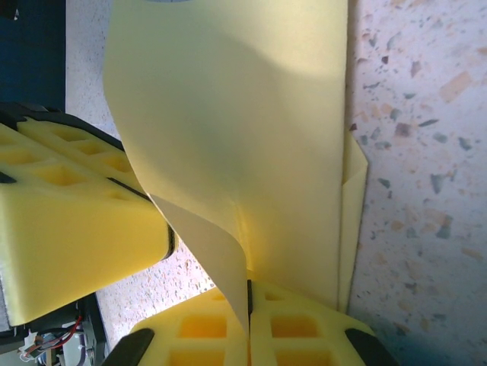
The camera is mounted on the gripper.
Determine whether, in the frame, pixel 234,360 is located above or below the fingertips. Below
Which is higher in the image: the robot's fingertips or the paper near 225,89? The paper near 225,89
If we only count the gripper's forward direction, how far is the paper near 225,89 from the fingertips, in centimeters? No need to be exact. Approx. 3 cm
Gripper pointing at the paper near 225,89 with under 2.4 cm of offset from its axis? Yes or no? No
